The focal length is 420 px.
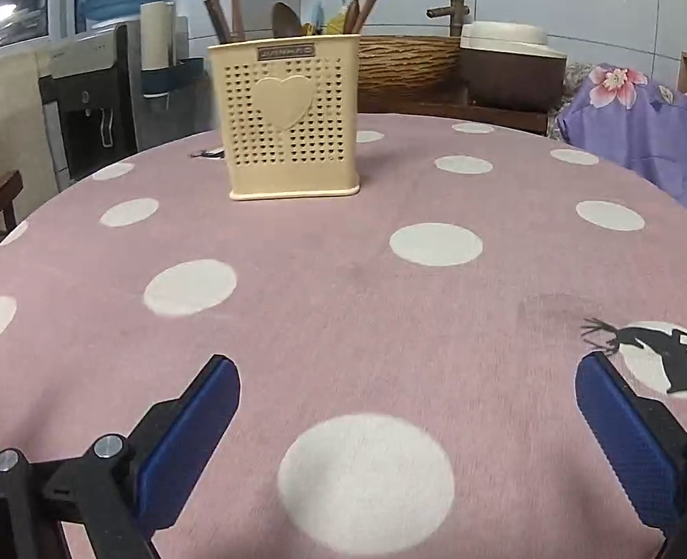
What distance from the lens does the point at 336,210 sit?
1.247 feet

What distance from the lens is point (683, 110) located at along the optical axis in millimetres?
623

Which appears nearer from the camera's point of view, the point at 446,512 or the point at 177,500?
the point at 177,500

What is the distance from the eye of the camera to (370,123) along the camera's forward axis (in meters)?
0.67

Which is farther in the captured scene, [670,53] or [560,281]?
[670,53]

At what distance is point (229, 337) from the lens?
24.0cm

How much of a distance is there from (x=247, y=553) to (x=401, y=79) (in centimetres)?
94.0

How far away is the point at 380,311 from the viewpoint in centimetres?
25.3

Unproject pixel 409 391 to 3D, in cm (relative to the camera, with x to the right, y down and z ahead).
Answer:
(3.1, 5.5, 19.7)

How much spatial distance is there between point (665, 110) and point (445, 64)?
1.702 ft

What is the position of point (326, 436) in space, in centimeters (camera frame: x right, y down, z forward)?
(-0.9, 7.0, 17.9)

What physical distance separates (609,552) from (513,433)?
7.2 cm

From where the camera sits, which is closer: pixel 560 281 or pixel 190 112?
pixel 560 281

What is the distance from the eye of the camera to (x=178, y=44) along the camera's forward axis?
97.0cm

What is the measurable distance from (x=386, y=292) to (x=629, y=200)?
0.31m

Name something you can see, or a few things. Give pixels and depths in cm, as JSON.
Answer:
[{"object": "basket", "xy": [406, 65], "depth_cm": 84.7}, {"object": "dark spoon", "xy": [284, 20], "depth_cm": 35.1}, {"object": "table", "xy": [338, 329], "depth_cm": 24.1}]

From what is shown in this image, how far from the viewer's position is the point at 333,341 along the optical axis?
0.760ft

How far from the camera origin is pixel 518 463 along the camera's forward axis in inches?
6.09
